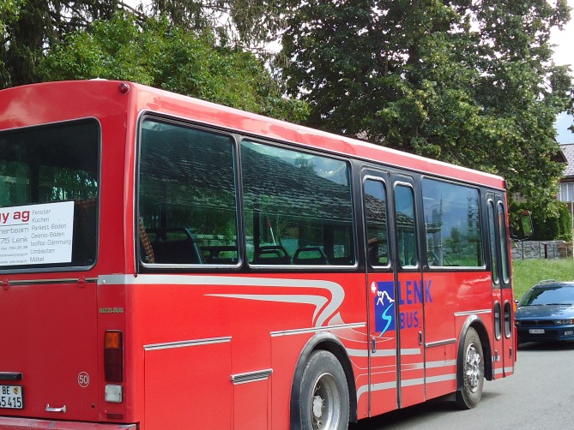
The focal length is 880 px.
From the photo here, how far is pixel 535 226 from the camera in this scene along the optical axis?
45106 mm

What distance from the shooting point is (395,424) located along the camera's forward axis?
1055cm

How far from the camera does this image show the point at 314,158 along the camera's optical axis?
8552 millimetres

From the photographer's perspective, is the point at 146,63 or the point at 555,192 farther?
the point at 555,192

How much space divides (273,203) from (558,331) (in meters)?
14.3

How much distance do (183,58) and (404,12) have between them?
11.5 meters

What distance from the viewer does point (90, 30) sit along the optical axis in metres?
20.7

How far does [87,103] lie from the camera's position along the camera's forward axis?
20.9ft

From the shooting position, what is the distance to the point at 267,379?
735 centimetres

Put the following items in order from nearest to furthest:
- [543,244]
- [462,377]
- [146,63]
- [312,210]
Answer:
[312,210] < [462,377] < [146,63] < [543,244]

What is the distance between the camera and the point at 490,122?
27069 millimetres

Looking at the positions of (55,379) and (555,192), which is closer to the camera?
(55,379)

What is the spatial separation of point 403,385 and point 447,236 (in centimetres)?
228

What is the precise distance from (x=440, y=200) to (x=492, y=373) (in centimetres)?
279

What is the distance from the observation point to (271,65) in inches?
955

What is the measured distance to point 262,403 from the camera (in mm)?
7249

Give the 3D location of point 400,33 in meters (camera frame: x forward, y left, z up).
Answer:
(28.92, -3.62, 5.85)

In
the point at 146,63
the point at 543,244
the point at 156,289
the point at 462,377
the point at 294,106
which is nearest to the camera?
the point at 156,289

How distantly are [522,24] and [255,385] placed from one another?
24.8 m

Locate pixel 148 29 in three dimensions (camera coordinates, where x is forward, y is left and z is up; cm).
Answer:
(1952, 310, 415)

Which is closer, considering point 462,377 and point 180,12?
point 462,377

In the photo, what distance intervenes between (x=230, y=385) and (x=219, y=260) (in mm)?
978

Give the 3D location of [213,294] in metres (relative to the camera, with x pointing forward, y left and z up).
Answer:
(6.75, 0.57, -0.61)
